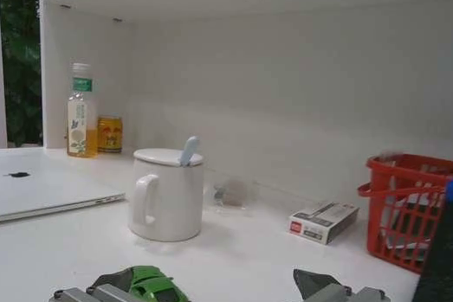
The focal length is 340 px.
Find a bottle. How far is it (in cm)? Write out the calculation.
Location: (81, 112)
Endpoints: (82, 64), (82, 157)
Size in the image = 157 - 64 = 93 px
Actual size: about 20.3 cm
Distance from the camera = focal length * actual size / size in the image = 340 * 20.3 / 93 = 74.2 cm
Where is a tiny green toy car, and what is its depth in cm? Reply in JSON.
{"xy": [146, 282], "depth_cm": 26.7}
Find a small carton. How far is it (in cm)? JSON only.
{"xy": [314, 226], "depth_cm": 45.6}
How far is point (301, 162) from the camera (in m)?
0.640
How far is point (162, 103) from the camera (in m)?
0.885
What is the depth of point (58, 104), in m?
0.849
